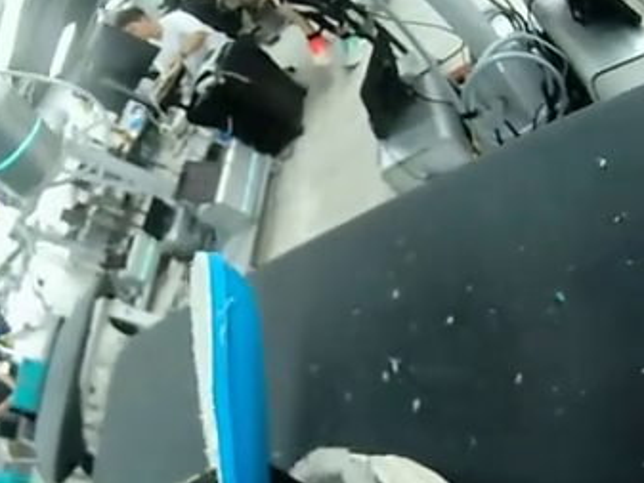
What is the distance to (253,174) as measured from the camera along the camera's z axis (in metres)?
2.02

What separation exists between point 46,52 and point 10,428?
4.75 m

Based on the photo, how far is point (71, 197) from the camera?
10.627 ft

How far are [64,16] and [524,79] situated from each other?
526.7cm

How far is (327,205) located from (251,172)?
1.831 feet

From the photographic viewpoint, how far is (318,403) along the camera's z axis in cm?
21.3

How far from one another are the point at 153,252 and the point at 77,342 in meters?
1.99

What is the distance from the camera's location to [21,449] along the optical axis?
3.34 meters

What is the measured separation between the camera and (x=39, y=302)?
3.62m

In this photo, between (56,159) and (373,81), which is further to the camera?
(373,81)

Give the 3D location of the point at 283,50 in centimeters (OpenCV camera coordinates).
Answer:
(-23.9, -158.4, 306.0)

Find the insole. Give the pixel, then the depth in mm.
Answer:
(228, 359), 85 mm

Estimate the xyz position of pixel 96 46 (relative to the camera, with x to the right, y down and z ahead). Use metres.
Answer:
(-1.075, -1.088, 1.697)

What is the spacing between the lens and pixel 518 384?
0.454 feet

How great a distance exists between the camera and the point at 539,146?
0.582ft

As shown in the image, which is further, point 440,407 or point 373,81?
point 373,81

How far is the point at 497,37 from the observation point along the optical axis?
0.79 meters

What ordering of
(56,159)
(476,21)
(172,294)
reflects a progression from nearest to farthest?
(56,159) < (476,21) < (172,294)
